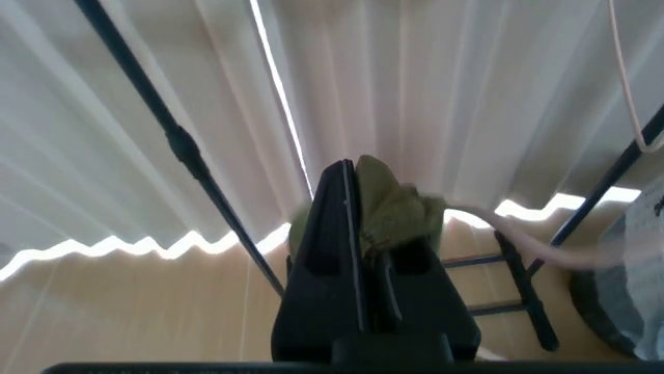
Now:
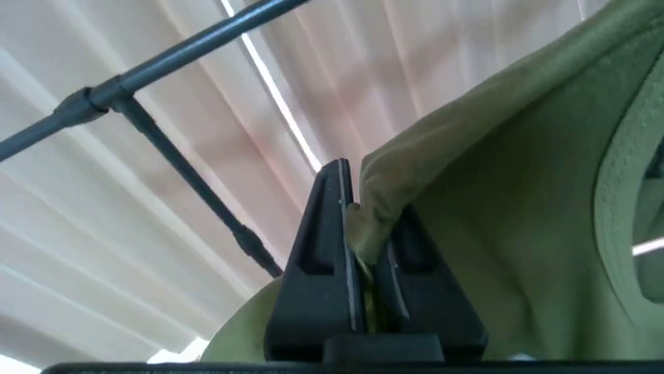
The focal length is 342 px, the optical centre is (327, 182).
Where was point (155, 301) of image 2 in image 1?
[63, 190]
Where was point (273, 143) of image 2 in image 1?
[231, 40]
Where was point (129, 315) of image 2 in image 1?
[29, 198]
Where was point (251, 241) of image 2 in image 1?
[186, 146]
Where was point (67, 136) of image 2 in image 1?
out of view
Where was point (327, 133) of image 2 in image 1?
[297, 44]
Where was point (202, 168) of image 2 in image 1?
[139, 47]
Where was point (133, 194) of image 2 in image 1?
[41, 57]
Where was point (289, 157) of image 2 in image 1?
[248, 61]
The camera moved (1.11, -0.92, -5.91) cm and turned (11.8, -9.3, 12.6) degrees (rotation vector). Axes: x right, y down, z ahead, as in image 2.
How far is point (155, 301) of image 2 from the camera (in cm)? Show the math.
In image 1: (63, 190)
Lens distortion: small
With the camera's turn undone = (63, 190) rotated by (-11.8, 9.3, -12.6) degrees = (148, 306)
Shift in x = 148 - 155 = -7 px, too small to triangulate
Depth ≈ 114.9 cm
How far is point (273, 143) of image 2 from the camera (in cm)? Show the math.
In image 1: (231, 40)
Lens distortion: small
With the camera's turn undone = (231, 40) rotated by (-11.8, 9.3, -12.6) degrees = (273, 136)
Shift in y = 136 - 143 = -7 px, too small to triangulate
Depth ≈ 78.0 cm
